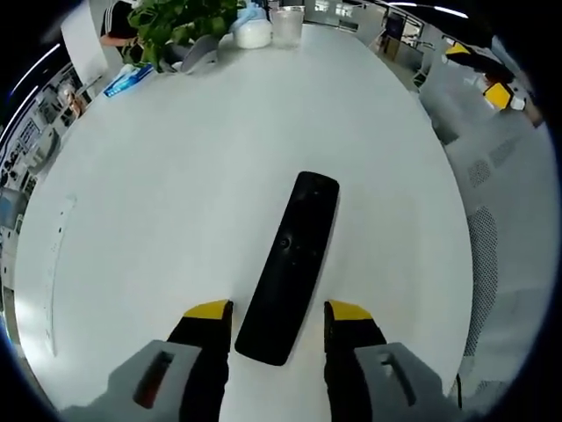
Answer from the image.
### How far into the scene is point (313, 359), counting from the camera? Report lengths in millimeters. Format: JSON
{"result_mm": 105}

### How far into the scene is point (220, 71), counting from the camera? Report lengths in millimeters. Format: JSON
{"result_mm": 274}

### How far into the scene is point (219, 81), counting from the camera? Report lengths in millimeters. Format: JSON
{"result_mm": 252}

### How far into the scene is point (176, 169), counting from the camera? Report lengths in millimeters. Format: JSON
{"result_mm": 170}

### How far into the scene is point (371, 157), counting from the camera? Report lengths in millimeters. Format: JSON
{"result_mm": 180}

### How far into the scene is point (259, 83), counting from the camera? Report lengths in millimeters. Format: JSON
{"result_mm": 244}

